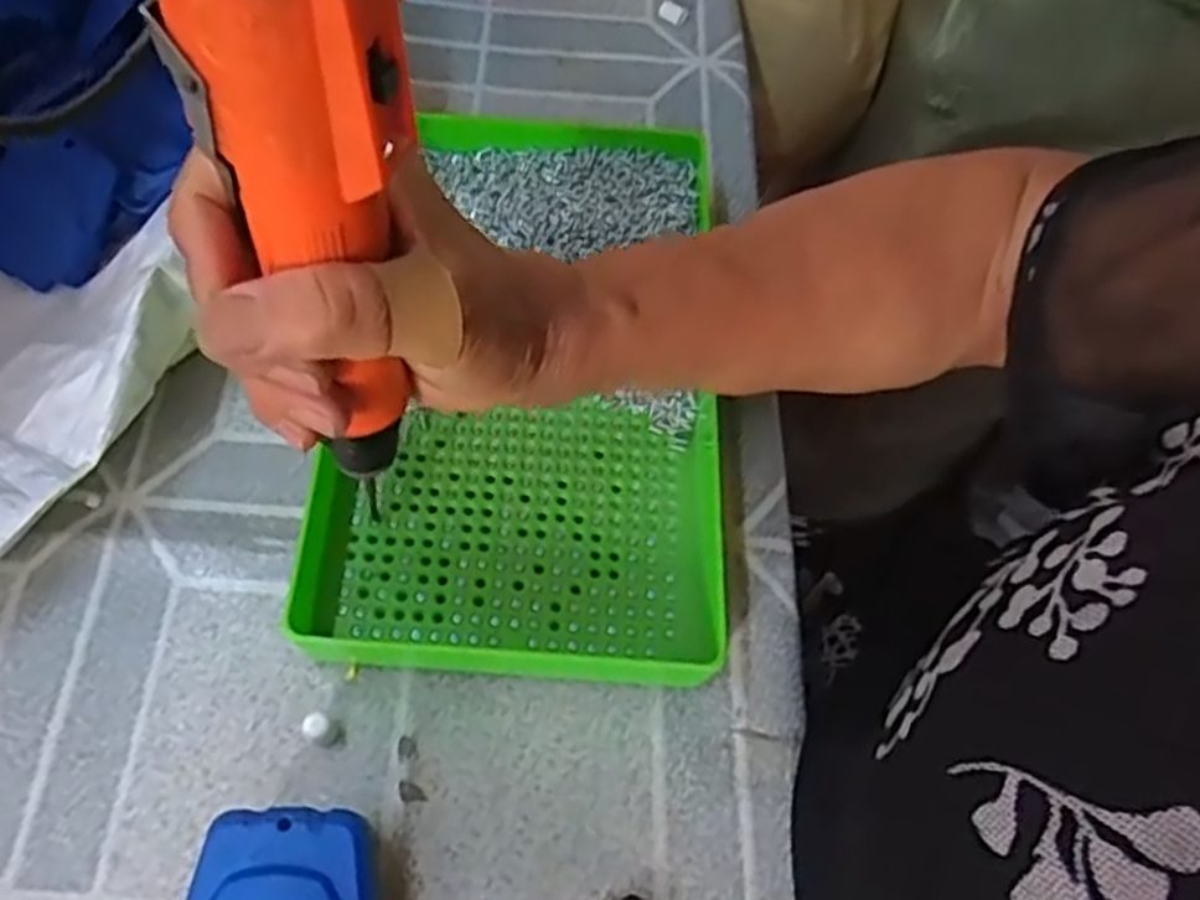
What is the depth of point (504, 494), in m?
0.357
